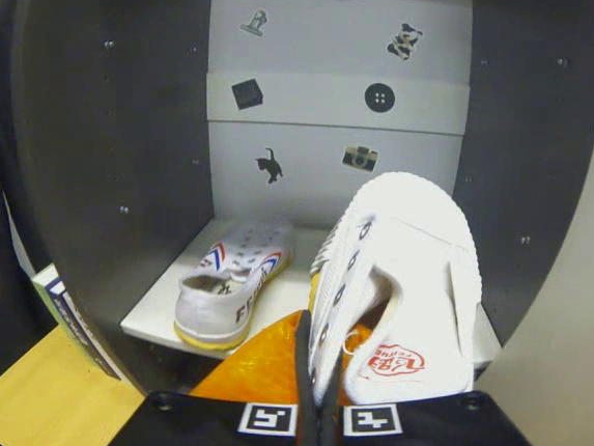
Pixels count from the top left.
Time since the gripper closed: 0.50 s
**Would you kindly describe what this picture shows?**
A gripper with orange fingers holds a white shoe in front of a dark-sided shelf where another white shoe rests, with small stickers on the back panel.

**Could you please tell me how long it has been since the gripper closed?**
It has been 0.50 s since the gripper closed.

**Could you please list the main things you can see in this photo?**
White shoes, a shelf, stickers, gripper, a book

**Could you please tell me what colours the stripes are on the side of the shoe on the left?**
Red and blue

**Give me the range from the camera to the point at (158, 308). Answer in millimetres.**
299

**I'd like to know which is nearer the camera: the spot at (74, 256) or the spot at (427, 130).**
spot at (74, 256)

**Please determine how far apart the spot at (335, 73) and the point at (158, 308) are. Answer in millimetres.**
355

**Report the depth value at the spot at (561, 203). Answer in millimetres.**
171

